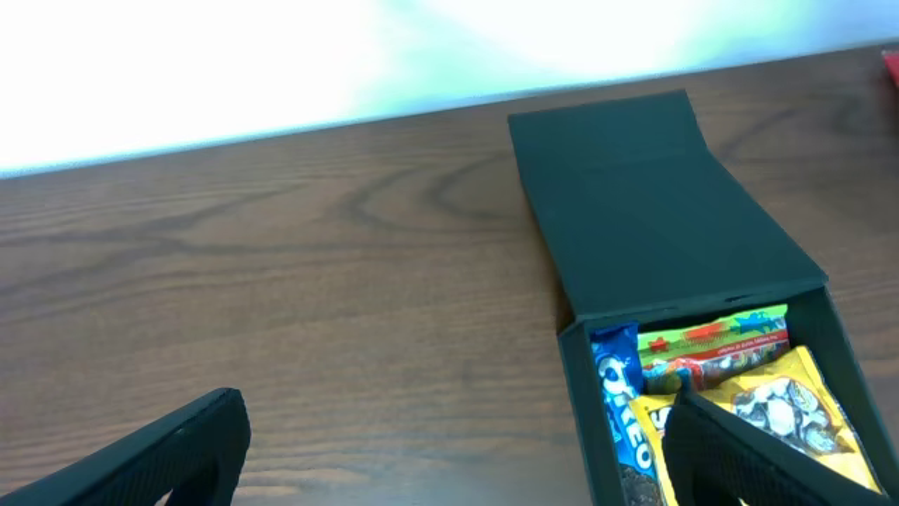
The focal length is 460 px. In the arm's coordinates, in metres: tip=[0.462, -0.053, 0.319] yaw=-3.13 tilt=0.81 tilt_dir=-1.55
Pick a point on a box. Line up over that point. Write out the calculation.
Box: pixel (672, 252)
Going straight down, the gripper lands at: (454, 418)
Gap right in the image: about 0.182 m
Gap up in the image: about 0.133 m
Image right, in the arm's axes = (cos(yaw), sin(yaw)) = (cos(-3.13), sin(-3.13)) = (-1.000, -0.012)
Image up, in the arm's axes = (-sin(yaw), cos(yaw)) = (0.012, -1.000)
Move = gap right * image right + gap up * image up = 0.182 * (-1.000, -0.012) + 0.133 * (0.012, -1.000) = (-0.180, -0.135) m
Target = tip + move = (0.462, -0.053) + (-0.180, -0.135) = (0.282, -0.188) m
Length of the move = sqrt((-0.180)^2 + (-0.135)^2) = 0.225 m
Lined up to begin with (within 0.02 m)? 0.225 >= 0.02, so no
